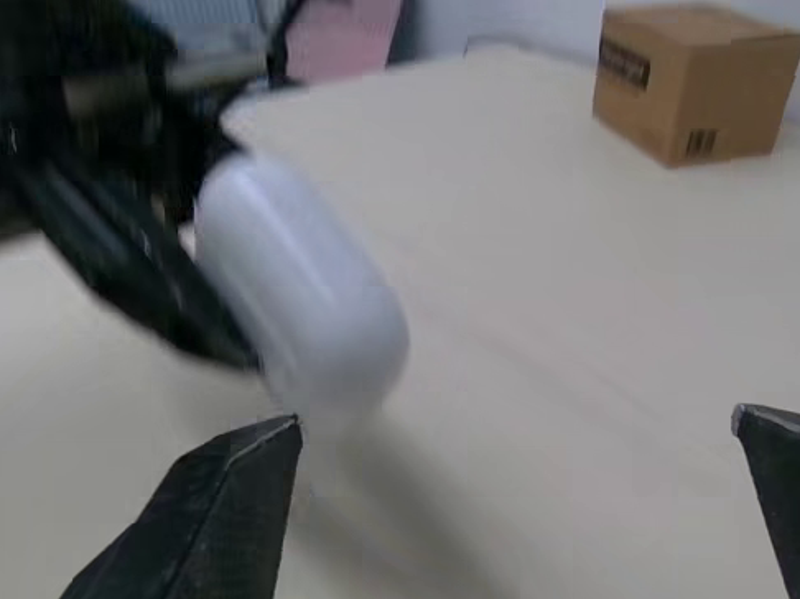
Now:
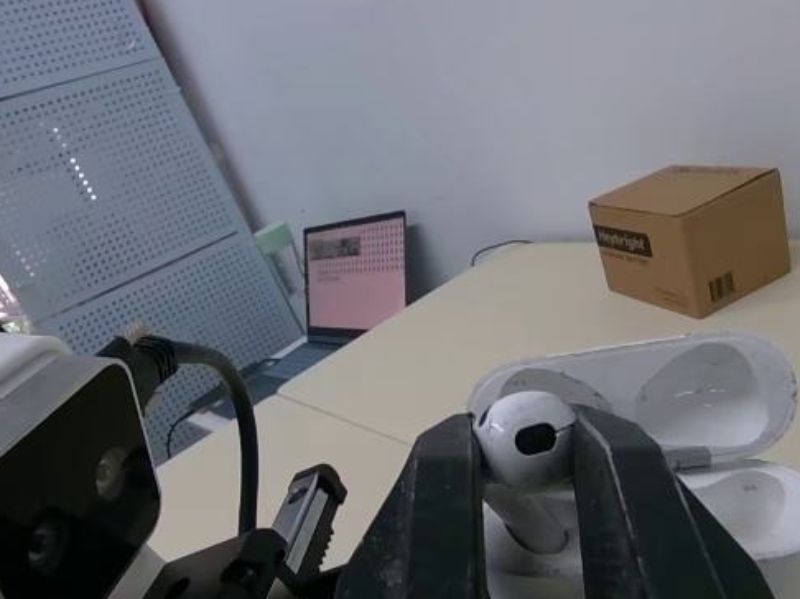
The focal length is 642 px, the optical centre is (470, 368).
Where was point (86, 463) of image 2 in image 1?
on the gripper
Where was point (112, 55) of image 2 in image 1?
out of view
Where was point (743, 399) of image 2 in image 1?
moved
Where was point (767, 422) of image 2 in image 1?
moved
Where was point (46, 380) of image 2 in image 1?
moved
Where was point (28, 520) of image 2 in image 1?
on the gripper
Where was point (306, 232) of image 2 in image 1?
out of view
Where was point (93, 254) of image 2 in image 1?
out of view
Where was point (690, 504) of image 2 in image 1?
on the gripper
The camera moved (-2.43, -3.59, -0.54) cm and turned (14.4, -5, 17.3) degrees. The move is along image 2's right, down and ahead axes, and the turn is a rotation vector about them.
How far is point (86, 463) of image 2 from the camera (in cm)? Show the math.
Match in image 1: it moves with the camera, so can't triangulate
Estimated depth ≈ 10.4 cm
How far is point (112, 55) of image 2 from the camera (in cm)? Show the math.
Match in image 1: out of view, so can't triangulate
Estimated depth ≈ 101.5 cm
